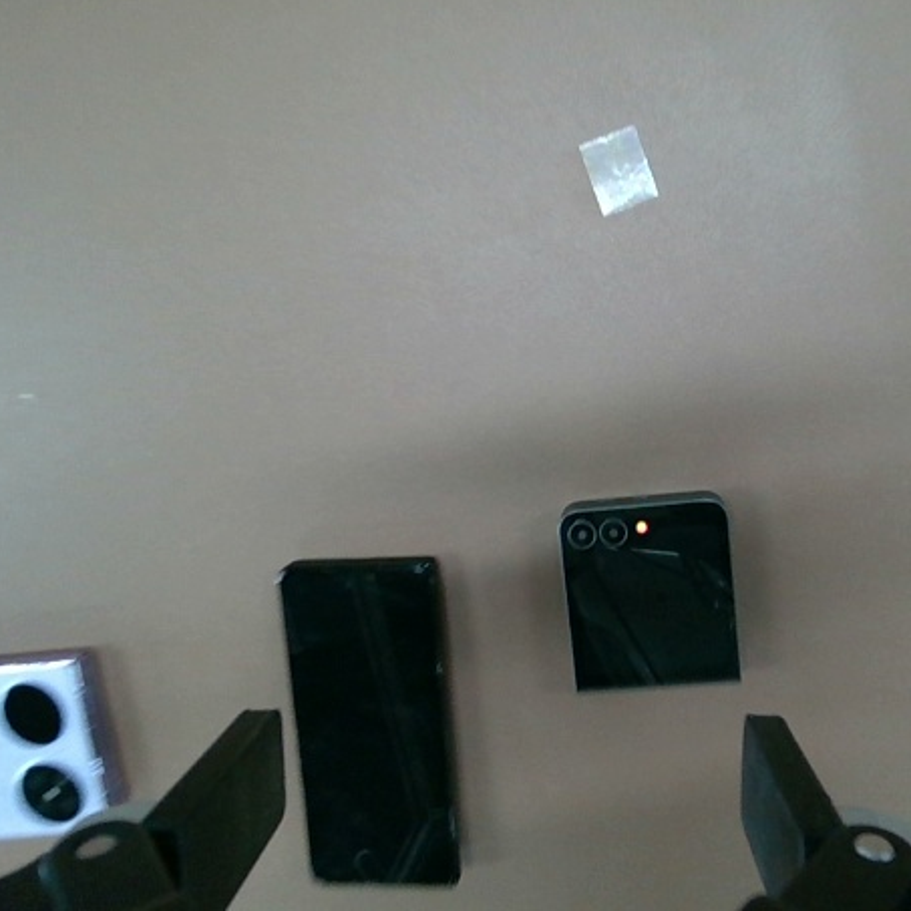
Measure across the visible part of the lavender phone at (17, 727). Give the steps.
Real size ≈ 8.9 cm
Opposite edges: (0, 660), (47, 837)
Apparent size = √((47 - 0)² + (837 - 660)²) = 183 px
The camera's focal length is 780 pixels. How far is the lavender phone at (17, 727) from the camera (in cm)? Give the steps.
Depth = focal length · real size / apparent size = 780 · 8.9 / 183 = 37.9 cm
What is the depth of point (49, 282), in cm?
33.9
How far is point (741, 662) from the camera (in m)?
0.35
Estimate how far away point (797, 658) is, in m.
0.34
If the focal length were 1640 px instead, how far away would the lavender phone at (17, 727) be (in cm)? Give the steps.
Depth = focal length · real size / apparent size = 1640 · 8.9 / 183 = 79.8 cm
